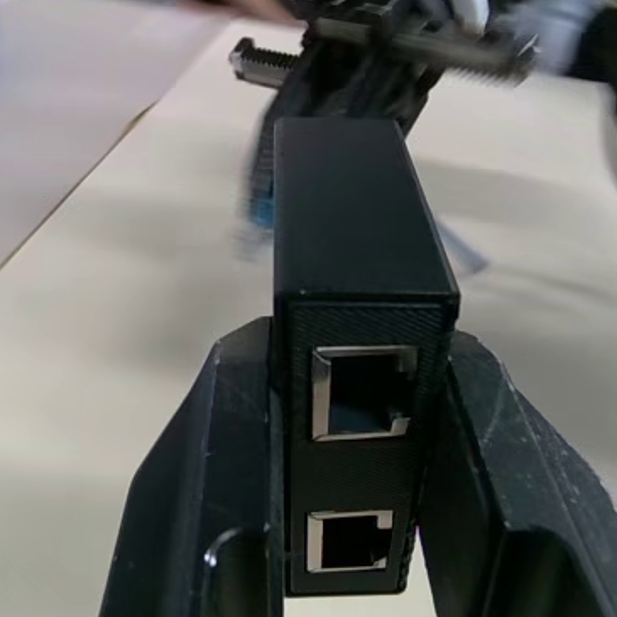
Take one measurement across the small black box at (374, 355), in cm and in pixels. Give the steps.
Actual size ≈ 1.9 cm
Opposite edges: (274, 355), (447, 355)
Apparent size = 447 - 274 = 173 px
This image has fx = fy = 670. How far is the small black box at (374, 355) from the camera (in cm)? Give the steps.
Distance = focal length × actual size / apparent size = 670 × 1.9 / 173 = 7.4 cm
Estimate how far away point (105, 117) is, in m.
0.482
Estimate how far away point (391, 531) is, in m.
0.084
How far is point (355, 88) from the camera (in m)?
0.227
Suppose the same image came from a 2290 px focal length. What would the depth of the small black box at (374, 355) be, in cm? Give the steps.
Distance = focal length × actual size / apparent size = 2290 × 1.9 / 173 = 25.2 cm
